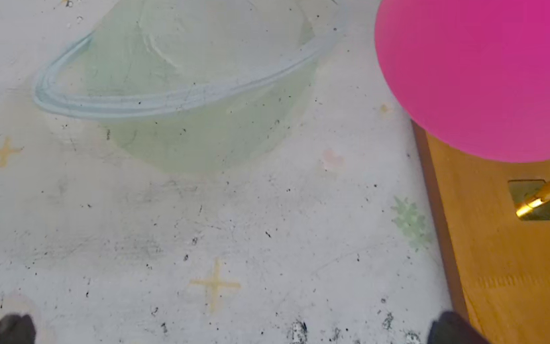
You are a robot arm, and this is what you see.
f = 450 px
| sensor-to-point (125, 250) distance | 31 cm |
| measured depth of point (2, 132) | 33 cm |
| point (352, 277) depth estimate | 32 cm |
